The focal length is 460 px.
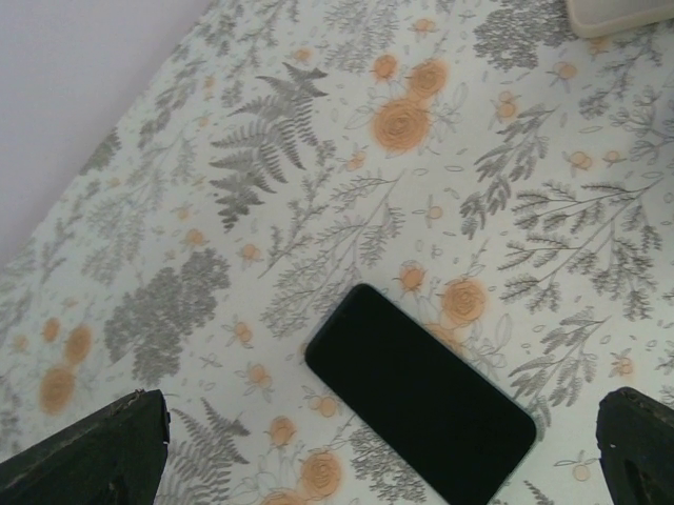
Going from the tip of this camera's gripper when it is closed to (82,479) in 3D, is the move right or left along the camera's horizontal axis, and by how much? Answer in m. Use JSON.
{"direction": "left", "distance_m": 0.048}

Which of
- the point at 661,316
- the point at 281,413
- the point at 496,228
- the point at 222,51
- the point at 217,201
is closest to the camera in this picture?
the point at 661,316

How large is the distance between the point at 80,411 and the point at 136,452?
14.21 inches

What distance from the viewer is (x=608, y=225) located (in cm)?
26.6

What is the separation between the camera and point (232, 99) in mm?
416

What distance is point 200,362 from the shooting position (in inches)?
14.00

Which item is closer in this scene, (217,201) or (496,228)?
(496,228)

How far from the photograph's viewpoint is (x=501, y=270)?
28.5 cm

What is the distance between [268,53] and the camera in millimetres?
414

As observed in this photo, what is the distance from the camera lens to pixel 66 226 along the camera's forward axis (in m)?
0.456

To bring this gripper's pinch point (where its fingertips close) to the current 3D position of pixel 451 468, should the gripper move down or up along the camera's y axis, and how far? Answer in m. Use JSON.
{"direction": "down", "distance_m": 0.093}

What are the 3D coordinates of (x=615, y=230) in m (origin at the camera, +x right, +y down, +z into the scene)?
(0.170, -0.013, 0.263)

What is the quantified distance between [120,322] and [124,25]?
269 mm

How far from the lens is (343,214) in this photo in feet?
1.116

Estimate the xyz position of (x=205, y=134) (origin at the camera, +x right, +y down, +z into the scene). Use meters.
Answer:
(-0.116, -0.106, 0.417)

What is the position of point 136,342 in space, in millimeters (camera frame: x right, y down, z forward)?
(-163, 74, 386)

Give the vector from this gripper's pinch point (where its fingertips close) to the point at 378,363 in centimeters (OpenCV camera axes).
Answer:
(1.8, 3.7, 19.7)

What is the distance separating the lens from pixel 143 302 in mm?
394

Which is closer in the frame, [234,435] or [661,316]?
[661,316]

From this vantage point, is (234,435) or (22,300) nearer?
(234,435)

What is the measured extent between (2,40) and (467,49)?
362mm

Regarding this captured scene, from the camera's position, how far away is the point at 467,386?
269 mm

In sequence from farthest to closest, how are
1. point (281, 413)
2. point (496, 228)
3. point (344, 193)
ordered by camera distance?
point (344, 193) → point (281, 413) → point (496, 228)

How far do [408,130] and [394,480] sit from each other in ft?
0.786

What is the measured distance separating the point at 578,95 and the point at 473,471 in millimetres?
250

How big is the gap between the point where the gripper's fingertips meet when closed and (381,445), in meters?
0.212

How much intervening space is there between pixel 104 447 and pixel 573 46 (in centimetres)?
35.1
